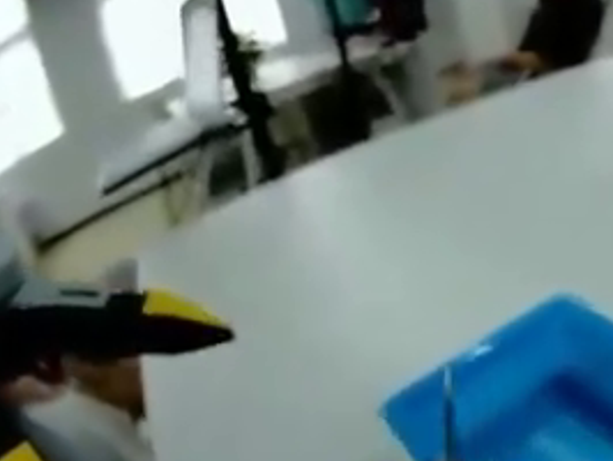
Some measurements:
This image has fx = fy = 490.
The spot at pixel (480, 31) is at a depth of 354 centimeters.
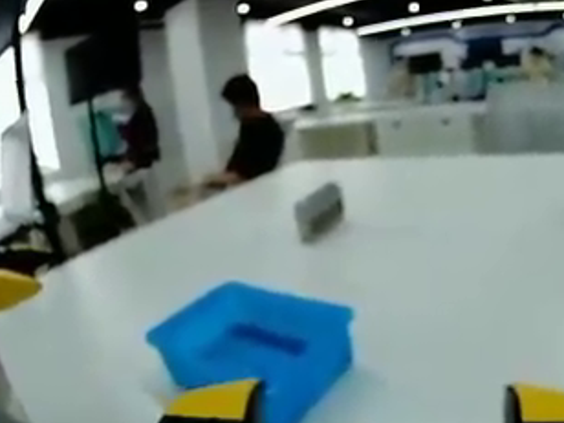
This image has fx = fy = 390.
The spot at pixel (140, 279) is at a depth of 63 centimeters.
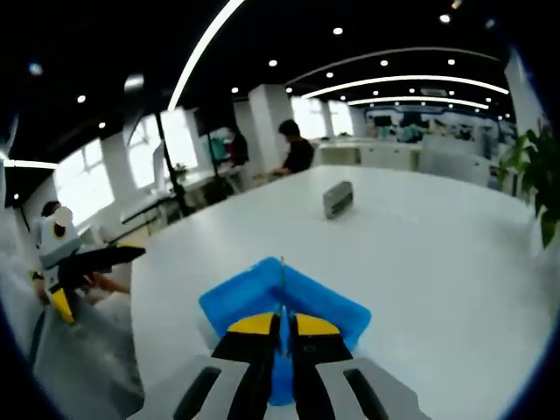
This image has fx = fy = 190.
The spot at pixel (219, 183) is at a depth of 192 centimeters.
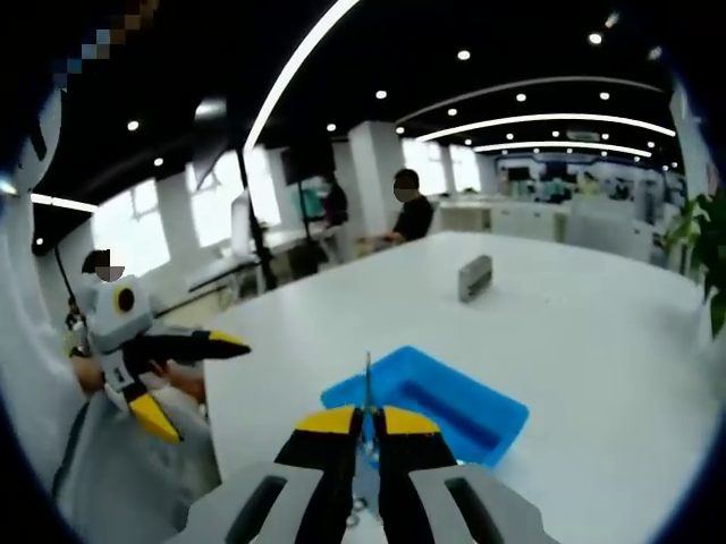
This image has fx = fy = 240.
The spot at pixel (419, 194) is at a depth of 188 centimeters.
